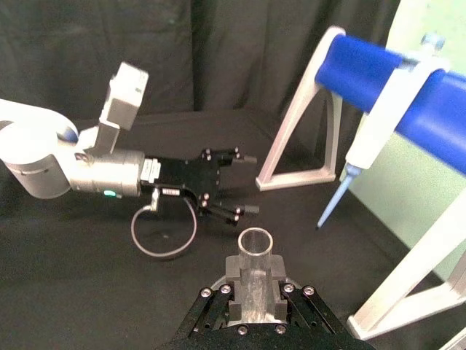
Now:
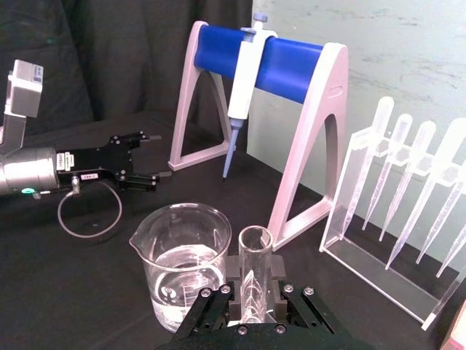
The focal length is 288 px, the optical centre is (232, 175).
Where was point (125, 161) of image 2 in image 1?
[211, 183]
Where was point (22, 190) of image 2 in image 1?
[105, 192]
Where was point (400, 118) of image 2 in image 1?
out of view
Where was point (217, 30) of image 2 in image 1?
[356, 44]
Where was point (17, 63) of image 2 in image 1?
[122, 68]
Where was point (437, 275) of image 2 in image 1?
out of view
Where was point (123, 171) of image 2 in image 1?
[206, 196]
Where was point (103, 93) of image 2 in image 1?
[208, 84]
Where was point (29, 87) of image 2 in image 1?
[128, 99]
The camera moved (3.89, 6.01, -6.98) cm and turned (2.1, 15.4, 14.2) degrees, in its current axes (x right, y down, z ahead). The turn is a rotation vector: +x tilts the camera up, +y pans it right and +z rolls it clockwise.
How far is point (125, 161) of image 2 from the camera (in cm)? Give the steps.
Match in image 1: (211, 183)
Lens distortion: small
With the camera's turn undone = (211, 183) rotated by (-2.1, -15.4, -14.2) degrees = (135, 209)
Parallax in y = 209 − 161 = 48 px
Pixels from centre = 209 − 175 = 34 px
Depth = (focal length × move down − pixels from centre × move ahead) ÷ parallax = (288 × 6.01 − 34 × (-6.98)) ÷ 48 = (1730.88 − (-237.32)) ÷ 48 = 1968.2 ÷ 48 = 41.0 cm
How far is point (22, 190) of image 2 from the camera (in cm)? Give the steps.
Match in image 1: (105, 192)
Lens distortion: small
With the camera's turn undone = (105, 192) rotated by (-2.1, -15.4, -14.2) degrees = (9, 254)
Parallax in y = 254 − 190 = 64 px
Pixels from centre = 254 − 175 = 79 px
Depth = (focal length × move down − pixels from centre × move ahead) ÷ parallax = (288 × 6.01 − 79 × (-6.98)) ÷ 64 = (1730.88 − (-551.42)) ÷ 64 = 2282.3 ÷ 64 = 35.7 cm
